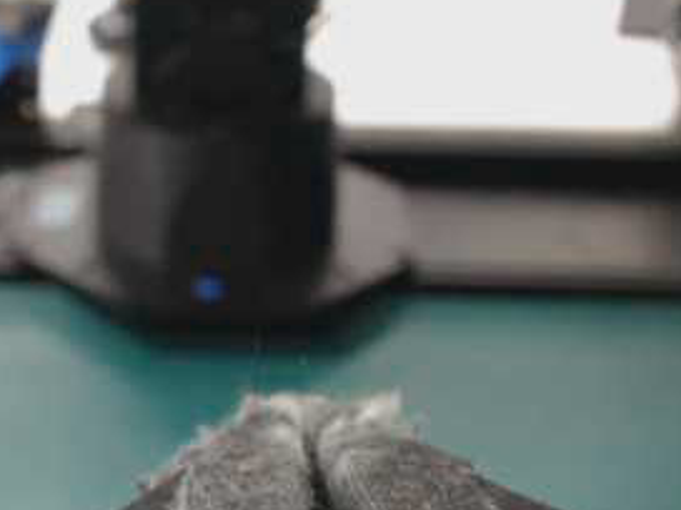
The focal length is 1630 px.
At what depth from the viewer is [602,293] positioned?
0.83 metres

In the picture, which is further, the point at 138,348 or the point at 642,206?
the point at 642,206

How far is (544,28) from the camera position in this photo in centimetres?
129.3

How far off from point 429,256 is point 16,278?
21.1 cm

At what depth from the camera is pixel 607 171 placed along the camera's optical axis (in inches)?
37.16

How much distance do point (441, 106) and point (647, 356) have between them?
0.39 metres

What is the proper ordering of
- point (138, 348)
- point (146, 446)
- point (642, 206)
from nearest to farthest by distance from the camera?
point (146, 446) < point (138, 348) < point (642, 206)

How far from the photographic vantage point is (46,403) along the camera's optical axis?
0.70 m

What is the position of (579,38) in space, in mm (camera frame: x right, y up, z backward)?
(180, 163, -1276)

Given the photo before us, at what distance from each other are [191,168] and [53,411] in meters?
0.13

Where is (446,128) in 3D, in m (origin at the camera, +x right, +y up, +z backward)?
(0.061, 0.073, -0.962)

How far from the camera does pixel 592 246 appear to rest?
871 millimetres

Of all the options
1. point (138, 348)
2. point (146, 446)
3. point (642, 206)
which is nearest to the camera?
point (146, 446)

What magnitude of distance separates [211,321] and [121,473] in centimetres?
11.1

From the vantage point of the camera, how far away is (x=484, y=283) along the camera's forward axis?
819 mm

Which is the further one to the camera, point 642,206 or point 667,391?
point 642,206

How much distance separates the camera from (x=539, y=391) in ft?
2.42

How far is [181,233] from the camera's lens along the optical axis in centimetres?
75.0

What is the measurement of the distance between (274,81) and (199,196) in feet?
0.20

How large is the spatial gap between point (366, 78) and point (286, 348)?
436mm

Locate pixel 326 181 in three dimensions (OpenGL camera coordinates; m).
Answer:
(-0.007, 0.035, -0.774)

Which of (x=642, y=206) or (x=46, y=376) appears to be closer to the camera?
(x=46, y=376)

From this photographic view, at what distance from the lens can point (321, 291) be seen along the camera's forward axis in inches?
30.10
